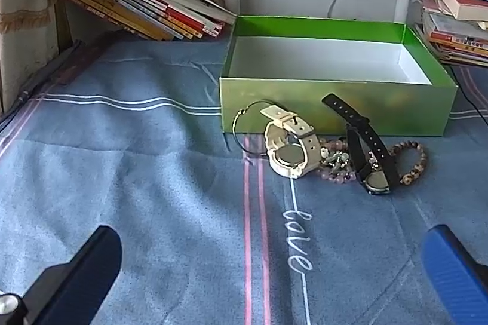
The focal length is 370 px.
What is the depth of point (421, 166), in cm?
37.6
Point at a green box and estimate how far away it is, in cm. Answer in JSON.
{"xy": [381, 68], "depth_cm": 54.9}
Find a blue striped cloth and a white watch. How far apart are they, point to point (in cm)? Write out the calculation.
Blue striped cloth: pixel (272, 322), depth ≈ 24.2 cm
White watch: pixel (292, 160), depth ≈ 36.6 cm
Difference in the image plane ≈ 11.1 cm
Depth difference = 36.6 − 24.2 = 12.4 cm
Total distance = √(difference in the image plane² + depth difference²) = √(11.1² + 12.4²) = 16.6 cm
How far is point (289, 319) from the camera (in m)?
0.24
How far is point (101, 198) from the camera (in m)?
0.33
